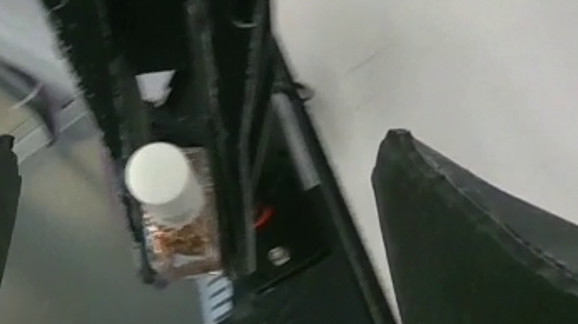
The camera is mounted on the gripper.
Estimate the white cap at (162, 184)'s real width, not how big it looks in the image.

15 millimetres.

